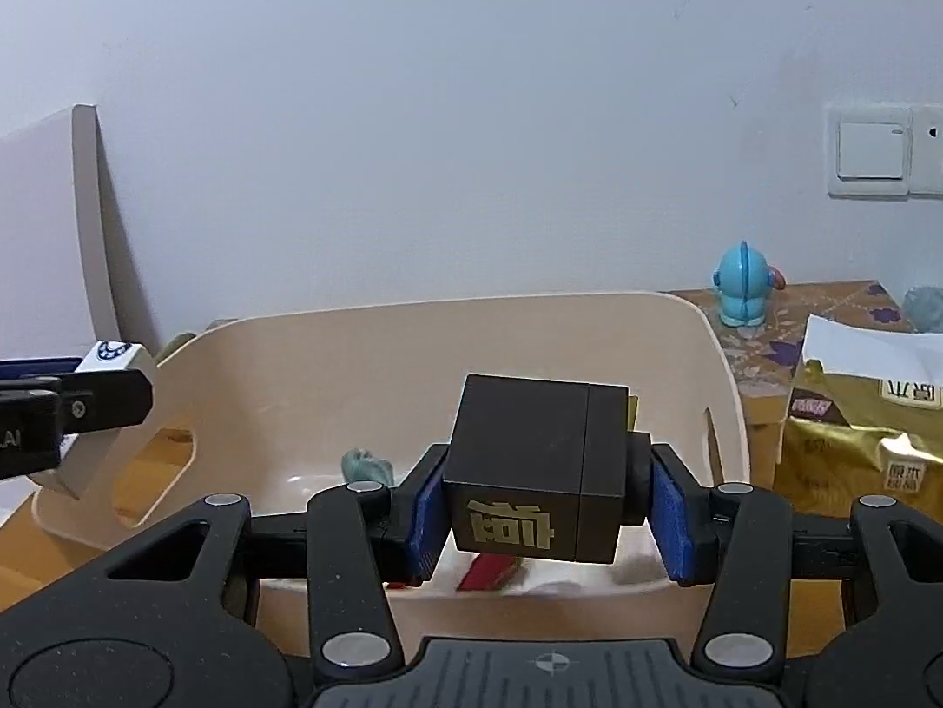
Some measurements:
- Which has the larger depth value, the dark cube-shaped box or the beige bin? Tell me briefly.
- The beige bin is farther.
- Which has the larger depth value, the small blue toy or the gold foil packet? Tell me briefly.
- The small blue toy is farther.
- what's the real distance the dark cube-shaped box @ x=536, y=459 to the beige bin @ x=275, y=396
(Unit: cm) Tell me briefly.
- Around 31.4 centimetres.
- Is the dark cube-shaped box small enough across to fit a 5 centimetres opening?
- Yes
